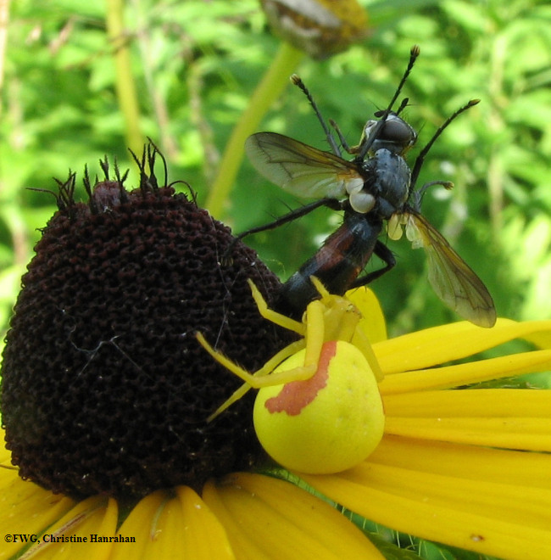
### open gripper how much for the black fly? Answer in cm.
1.3 cm

